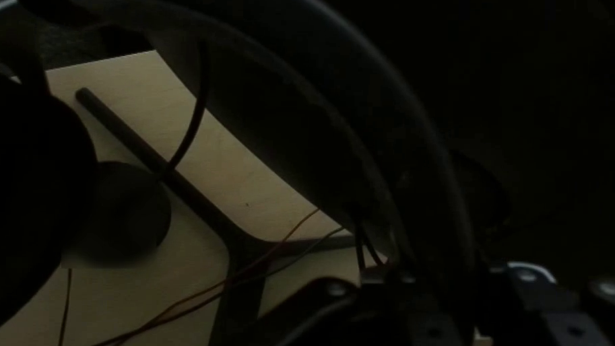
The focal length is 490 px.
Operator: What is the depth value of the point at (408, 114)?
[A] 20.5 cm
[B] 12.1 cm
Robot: B
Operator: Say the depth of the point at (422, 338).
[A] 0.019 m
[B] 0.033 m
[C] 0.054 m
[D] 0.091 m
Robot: D
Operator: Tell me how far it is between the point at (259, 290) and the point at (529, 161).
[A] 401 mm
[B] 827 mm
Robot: A
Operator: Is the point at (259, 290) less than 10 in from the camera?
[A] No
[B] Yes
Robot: A
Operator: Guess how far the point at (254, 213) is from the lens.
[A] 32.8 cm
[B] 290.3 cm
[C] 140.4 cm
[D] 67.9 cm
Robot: D
